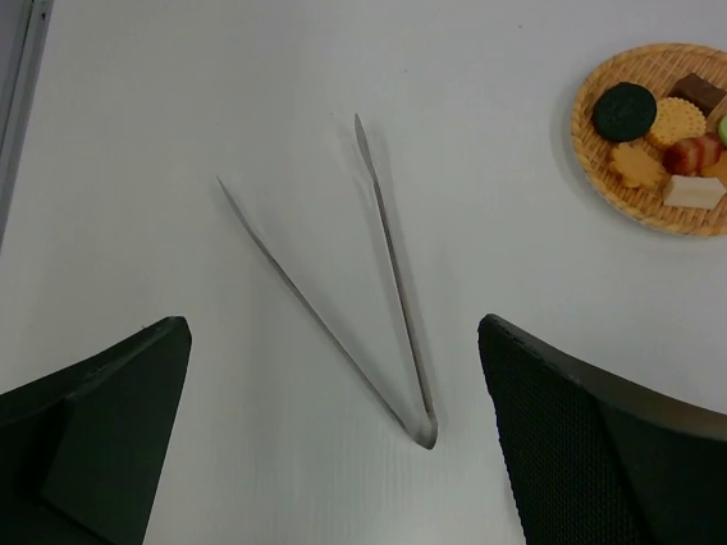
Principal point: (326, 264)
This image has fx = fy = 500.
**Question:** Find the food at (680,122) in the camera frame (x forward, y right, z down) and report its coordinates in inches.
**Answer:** [16.2, 11.6, -4.7]

